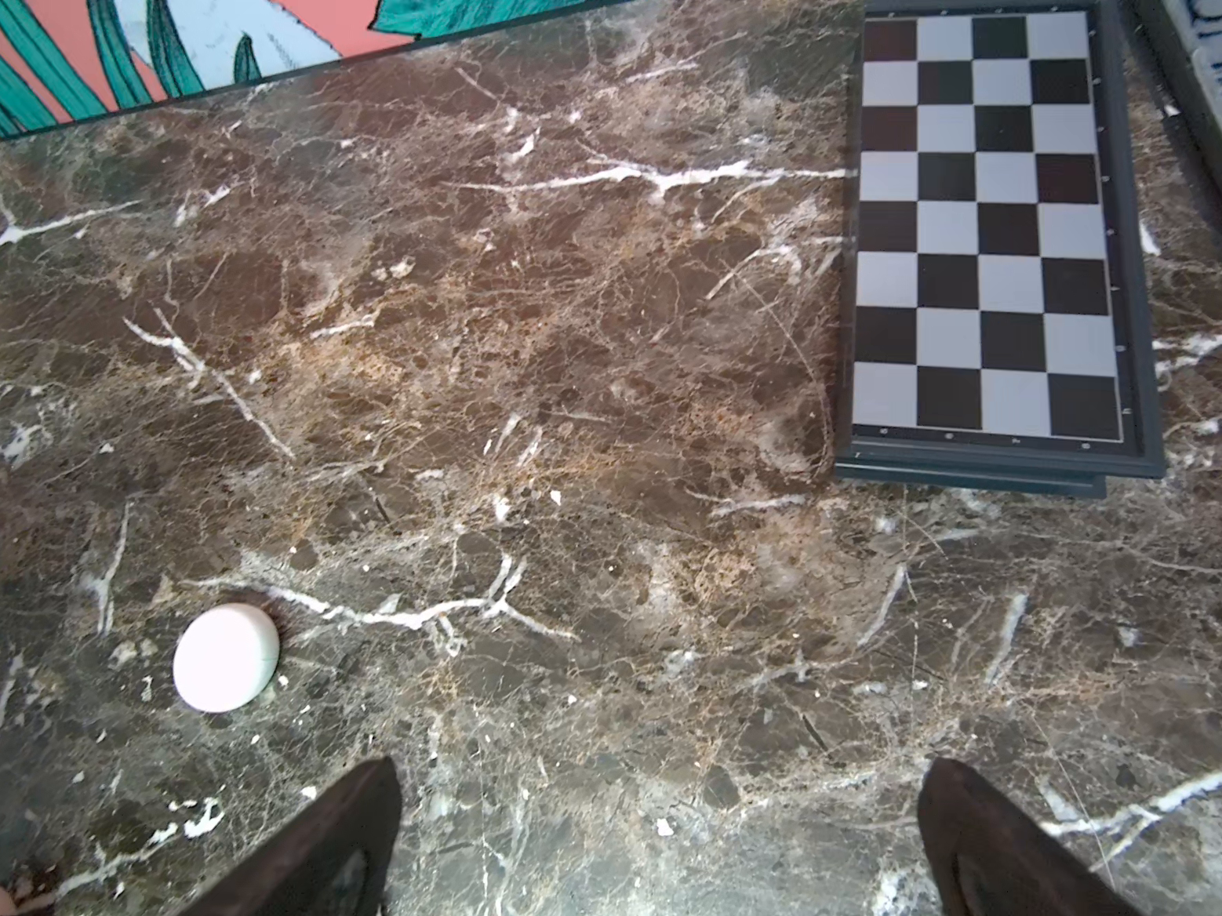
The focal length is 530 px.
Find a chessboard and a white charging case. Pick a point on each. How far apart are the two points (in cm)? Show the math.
Chessboard: pixel (992, 236), depth ≈ 25.0 cm
White charging case: pixel (225, 659), depth ≈ 26.4 cm
Difference in the image plane ≈ 42.3 cm
Depth difference = 26.4 − 25.0 = 1.4 cm
Total distance = √(difference in the image plane² + depth difference²) = √(42.3² + 1.4²) = 42.3 cm
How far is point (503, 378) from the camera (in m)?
0.30
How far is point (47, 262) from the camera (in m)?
0.37
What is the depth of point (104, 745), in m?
0.28
